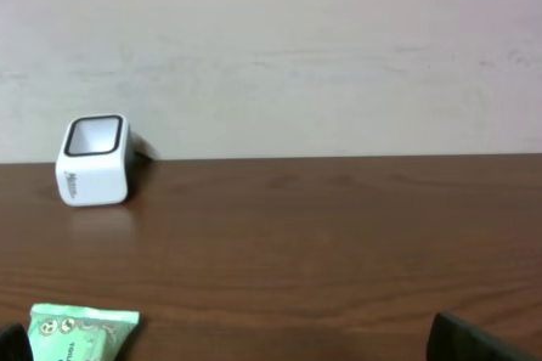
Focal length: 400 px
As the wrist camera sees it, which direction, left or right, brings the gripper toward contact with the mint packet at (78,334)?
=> Left
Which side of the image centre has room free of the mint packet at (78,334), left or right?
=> Right
